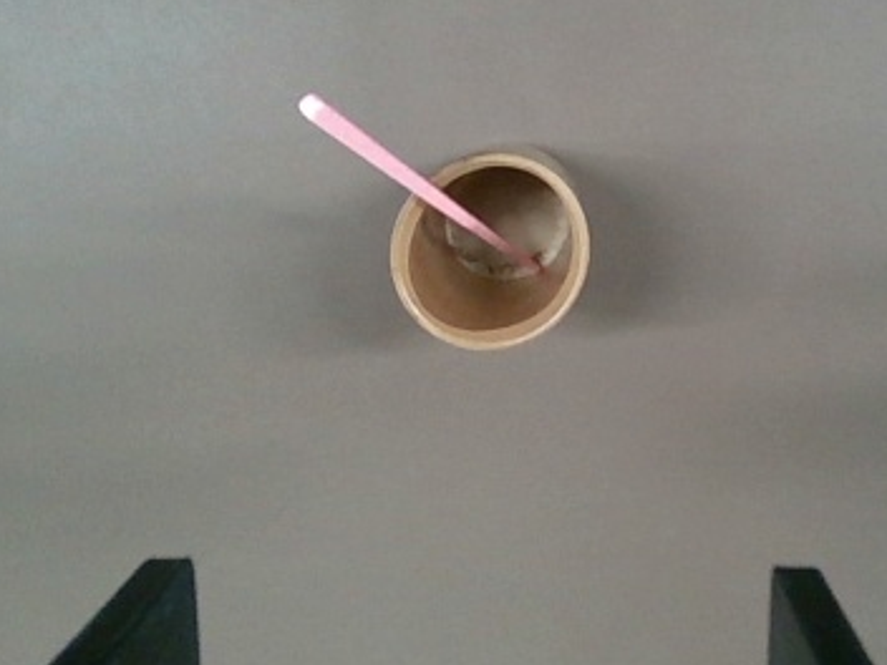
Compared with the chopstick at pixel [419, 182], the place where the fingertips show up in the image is lower.
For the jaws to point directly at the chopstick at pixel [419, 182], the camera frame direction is up.
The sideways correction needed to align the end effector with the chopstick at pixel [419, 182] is 4 cm left.
